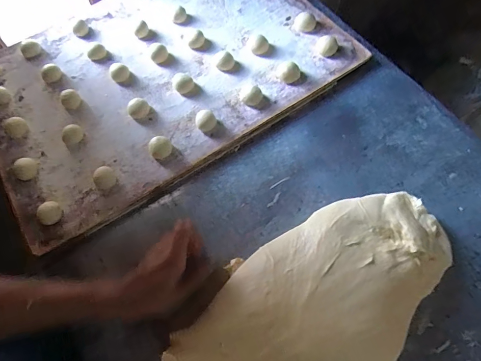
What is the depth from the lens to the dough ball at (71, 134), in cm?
55.8
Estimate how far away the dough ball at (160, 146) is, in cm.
52.4
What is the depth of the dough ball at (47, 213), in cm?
49.7
